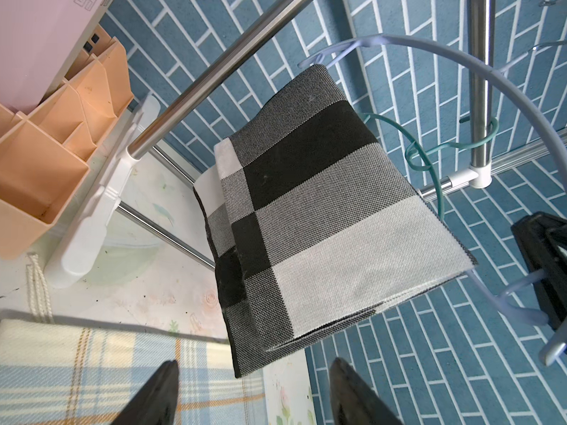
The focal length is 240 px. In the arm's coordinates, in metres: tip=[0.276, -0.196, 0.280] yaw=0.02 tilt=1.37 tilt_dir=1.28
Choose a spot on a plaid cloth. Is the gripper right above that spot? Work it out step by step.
Plaid cloth: at (330, 242)
Spot straight below the gripper: (5, 411)
Gap right in the picture ≈ 0.121 m
Gap up in the picture ≈ 0.129 m
Picture right, in the arm's axes = (cos(yaw), sin(yaw)) = (cos(0.02), sin(0.02)) = (1.000, 0.020)
Picture up, in the arm's axes = (-sin(yaw), cos(yaw)) = (-0.020, 1.000)
Move = gap right * picture right + gap up * picture up = 0.121 * (1.000, 0.020) + 0.129 * (-0.020, 1.000) = (0.118, 0.131) m
Goal = tip + move = (0.276, -0.196) + (0.118, 0.131) = (0.394, -0.065) m
Distance to move = sqrt(0.118^2 + 0.131^2) = 0.176 m
Lined up (within 0.02 m)? 0.176 >= 0.02, so no
